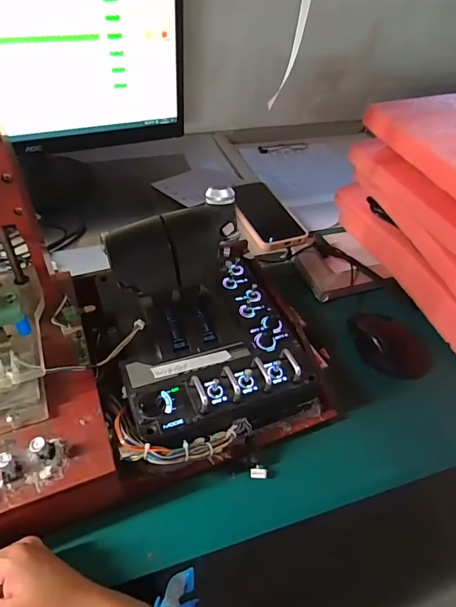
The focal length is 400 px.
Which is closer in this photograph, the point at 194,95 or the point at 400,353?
the point at 400,353

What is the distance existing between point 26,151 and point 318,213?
495 millimetres

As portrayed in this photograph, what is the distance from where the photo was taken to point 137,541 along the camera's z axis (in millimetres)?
348

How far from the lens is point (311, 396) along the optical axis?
41.0cm

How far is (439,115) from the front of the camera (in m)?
0.54

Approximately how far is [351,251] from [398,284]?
0.09m

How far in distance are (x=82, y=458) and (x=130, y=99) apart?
1.827 ft

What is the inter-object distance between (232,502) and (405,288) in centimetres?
37.5

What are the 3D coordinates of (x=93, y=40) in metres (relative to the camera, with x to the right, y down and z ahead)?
(-0.192, -0.376, 0.576)

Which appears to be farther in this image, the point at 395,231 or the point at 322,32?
the point at 322,32

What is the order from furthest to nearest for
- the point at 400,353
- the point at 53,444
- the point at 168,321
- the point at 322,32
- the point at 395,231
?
the point at 322,32 > the point at 395,231 > the point at 400,353 > the point at 168,321 > the point at 53,444

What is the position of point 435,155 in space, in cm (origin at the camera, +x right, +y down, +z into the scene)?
(23.7, -16.9, 46.1)

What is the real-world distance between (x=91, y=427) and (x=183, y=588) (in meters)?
0.15

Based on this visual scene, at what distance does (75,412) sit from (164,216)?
0.22 m

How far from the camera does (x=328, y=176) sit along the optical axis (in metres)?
0.83

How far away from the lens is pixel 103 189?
2.364 feet

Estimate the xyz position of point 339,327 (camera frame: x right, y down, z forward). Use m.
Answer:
(0.149, 0.032, 0.540)

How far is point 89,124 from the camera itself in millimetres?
648

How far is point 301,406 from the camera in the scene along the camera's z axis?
0.42m

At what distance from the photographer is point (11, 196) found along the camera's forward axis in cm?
30.2

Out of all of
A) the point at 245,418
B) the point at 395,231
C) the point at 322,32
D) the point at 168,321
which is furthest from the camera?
the point at 322,32

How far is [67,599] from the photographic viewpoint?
28.3 cm

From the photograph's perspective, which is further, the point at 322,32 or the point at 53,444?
the point at 322,32
